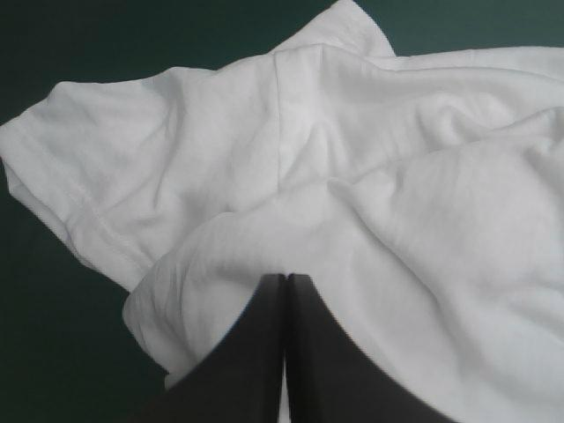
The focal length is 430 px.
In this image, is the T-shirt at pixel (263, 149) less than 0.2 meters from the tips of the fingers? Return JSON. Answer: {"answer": true}
